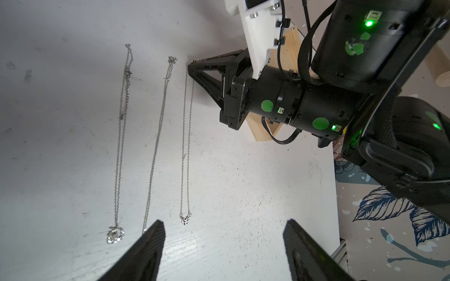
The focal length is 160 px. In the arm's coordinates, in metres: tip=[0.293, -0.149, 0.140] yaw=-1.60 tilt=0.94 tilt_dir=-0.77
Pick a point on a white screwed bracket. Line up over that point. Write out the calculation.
White screwed bracket: at (257, 36)
Spot straight below the gripper: (151, 197)
Gap right in the picture ≈ 0.049 m
Gap up in the picture ≈ 0.151 m
Picture right, in the arm's axes = (cos(yaw), sin(yaw)) = (cos(-1.60), sin(-1.60)) = (-0.029, -1.000)
Picture up, in the arm's axes = (-sin(yaw), cos(yaw)) = (1.000, -0.029)
Move = gap right * picture right + gap up * picture up = 0.049 * (-0.029, -1.000) + 0.151 * (1.000, -0.029) = (0.150, -0.053) m
Goal = tip + move = (0.293, -0.149) + (0.150, -0.053) = (0.443, -0.202) m
Length of the move = sqrt(0.150^2 + (-0.053)^2) = 0.159 m
Already lined up (within 0.02 m)? 0.159 >= 0.02, so no
